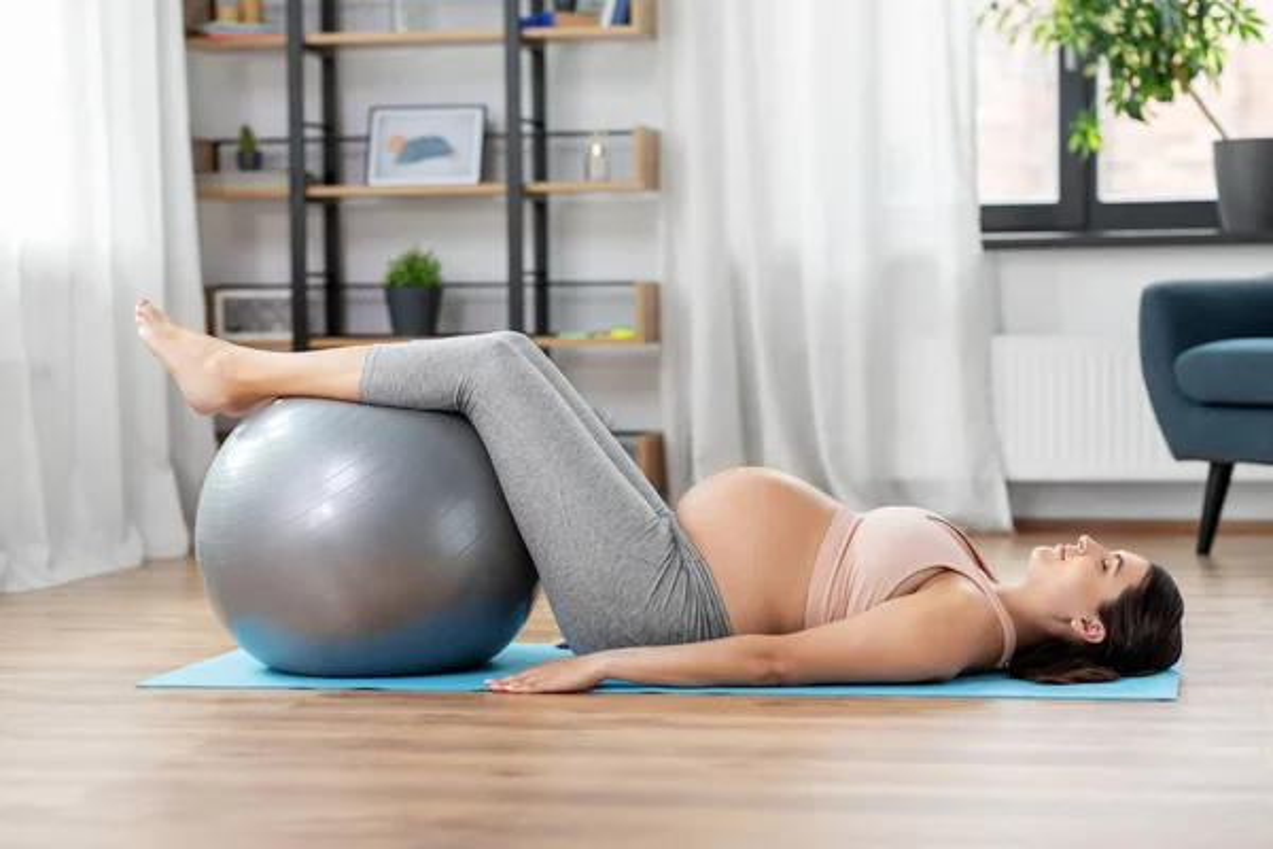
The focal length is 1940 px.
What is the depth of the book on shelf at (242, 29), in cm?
562.9
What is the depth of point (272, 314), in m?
5.723
